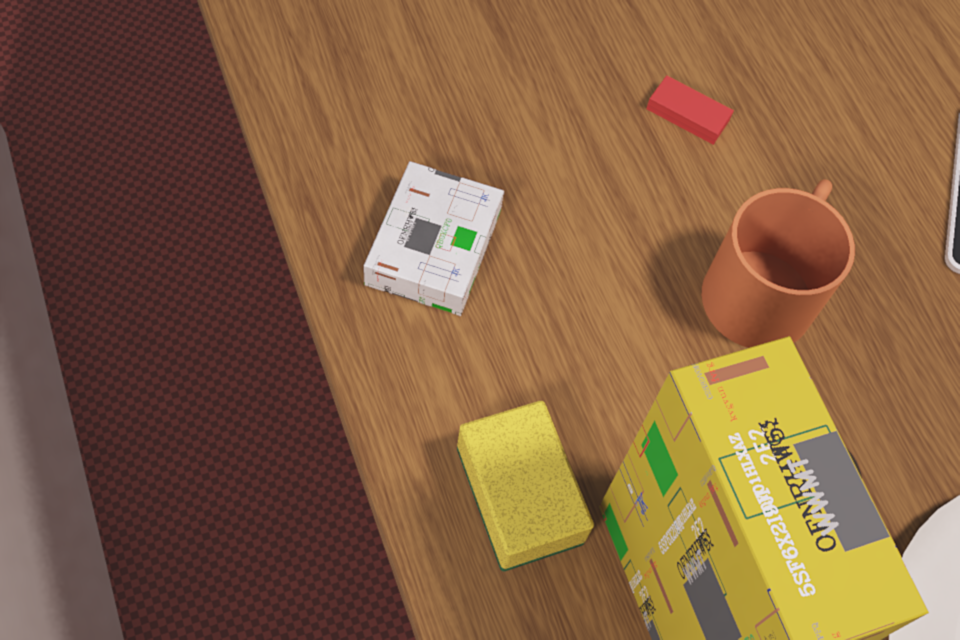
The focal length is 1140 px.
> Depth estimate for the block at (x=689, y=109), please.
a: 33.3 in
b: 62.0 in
a
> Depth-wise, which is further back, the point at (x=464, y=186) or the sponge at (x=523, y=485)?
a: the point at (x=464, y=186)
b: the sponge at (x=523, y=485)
a
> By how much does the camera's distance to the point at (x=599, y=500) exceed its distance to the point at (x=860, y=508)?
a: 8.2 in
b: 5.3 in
a
